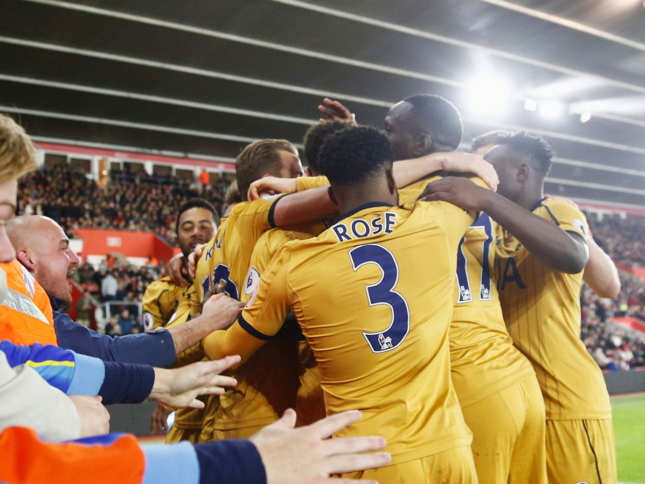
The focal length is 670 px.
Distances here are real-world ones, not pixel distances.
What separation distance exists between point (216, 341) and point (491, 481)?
127 cm

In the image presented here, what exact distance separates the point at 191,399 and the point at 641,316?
34.4 meters

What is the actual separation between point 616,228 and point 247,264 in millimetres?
39123

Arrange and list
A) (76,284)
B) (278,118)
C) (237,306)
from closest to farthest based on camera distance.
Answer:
(237,306) < (76,284) < (278,118)

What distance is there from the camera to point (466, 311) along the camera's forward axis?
10.2 ft

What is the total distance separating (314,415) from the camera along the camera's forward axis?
117 inches

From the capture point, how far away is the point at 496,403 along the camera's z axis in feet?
9.42

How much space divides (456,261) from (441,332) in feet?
1.03

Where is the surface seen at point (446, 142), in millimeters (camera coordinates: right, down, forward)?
(570, -459, 3147)

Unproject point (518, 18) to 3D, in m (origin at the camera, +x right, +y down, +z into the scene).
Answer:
(5.87, -6.76, 20.68)

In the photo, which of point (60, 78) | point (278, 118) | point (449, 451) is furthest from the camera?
point (278, 118)

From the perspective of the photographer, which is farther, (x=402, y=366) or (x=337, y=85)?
(x=337, y=85)

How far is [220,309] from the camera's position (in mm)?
2833

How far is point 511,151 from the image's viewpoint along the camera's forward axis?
350cm

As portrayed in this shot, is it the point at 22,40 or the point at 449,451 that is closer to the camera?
the point at 449,451

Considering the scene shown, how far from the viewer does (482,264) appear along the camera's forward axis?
3.25 metres

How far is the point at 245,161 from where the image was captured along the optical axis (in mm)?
3572

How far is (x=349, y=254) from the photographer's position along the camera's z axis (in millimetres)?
2447

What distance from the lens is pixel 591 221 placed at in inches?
1538

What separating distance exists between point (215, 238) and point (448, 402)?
1.61 m

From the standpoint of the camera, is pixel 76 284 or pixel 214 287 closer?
pixel 214 287

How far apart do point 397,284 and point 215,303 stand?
0.86 m

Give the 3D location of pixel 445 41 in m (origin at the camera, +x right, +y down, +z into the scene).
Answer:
(3.81, -6.26, 21.29)
